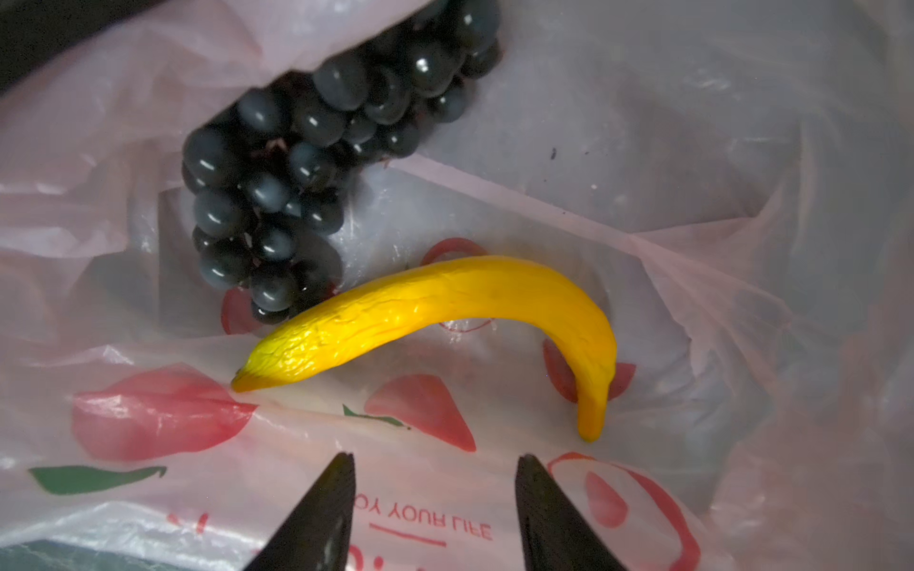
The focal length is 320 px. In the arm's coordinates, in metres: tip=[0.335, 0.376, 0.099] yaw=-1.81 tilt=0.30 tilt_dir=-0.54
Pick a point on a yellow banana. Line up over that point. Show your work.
Yellow banana: at (445, 301)
Spot straight below the gripper: (420, 352)
Error right in the picture ≈ 0.010 m
Error up in the picture ≈ 0.035 m
Picture right, in the arm's axes = (cos(yaw), sin(yaw)) = (cos(-1.81), sin(-1.81)) = (-0.237, -0.972)
Picture up, in the arm's axes = (-sin(yaw), cos(yaw)) = (0.972, -0.237)
Move = error right * picture right + error up * picture up = 0.010 * (-0.237, -0.972) + 0.035 * (0.972, -0.237) = (0.032, -0.018) m
Goal = tip + move = (0.335, 0.376) + (0.032, -0.018) = (0.367, 0.358) m
Length of the move = sqrt(0.032^2 + (-0.018)^2) = 0.037 m
Lined up already (within 0.02 m)? 0.037 >= 0.02, so no
